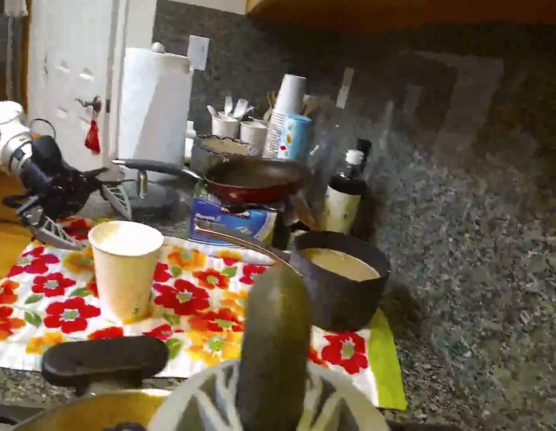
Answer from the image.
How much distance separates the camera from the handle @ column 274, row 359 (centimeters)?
8.2

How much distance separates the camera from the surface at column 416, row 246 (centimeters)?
67.2

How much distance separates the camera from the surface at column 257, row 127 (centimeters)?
136.1

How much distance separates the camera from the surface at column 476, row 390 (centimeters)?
46.9

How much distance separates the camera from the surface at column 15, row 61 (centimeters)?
192.9

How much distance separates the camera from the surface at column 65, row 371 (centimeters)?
23.2

